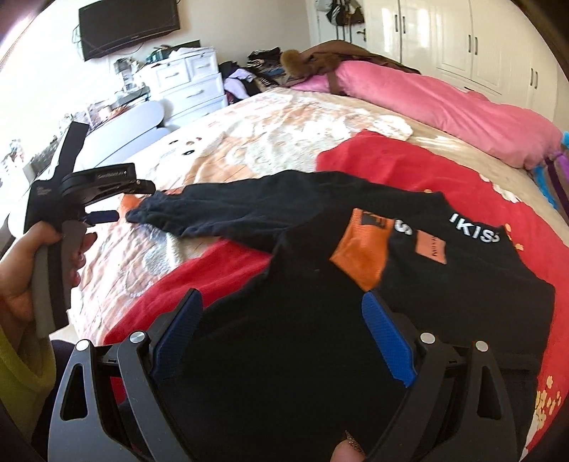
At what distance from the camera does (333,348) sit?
15.7 centimetres

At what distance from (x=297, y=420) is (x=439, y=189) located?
371mm

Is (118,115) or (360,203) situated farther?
(118,115)

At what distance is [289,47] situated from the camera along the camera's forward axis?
2.018 metres

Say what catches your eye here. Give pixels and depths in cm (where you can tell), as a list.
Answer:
- red cloth [408,166]: 32.5 cm
- pink duvet [444,106]: 46.3 cm
- wall television [128,25]

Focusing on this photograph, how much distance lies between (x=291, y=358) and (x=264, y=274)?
0.260 ft

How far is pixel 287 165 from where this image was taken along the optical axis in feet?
1.246

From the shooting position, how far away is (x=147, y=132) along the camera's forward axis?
102.9 cm

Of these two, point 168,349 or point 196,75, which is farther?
point 196,75

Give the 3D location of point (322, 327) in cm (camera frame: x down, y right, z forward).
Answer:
(7.9, 3.4, 16.9)

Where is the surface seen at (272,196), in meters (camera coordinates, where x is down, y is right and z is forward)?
(-0.050, -0.013, 0.292)

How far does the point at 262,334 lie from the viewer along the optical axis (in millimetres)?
163

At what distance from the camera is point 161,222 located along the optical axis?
0.920ft

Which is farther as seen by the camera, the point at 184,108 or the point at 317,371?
the point at 184,108

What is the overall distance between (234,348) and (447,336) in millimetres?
193

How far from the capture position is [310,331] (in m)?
0.167

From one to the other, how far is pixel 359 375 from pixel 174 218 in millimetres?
294

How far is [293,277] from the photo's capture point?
7.81 inches
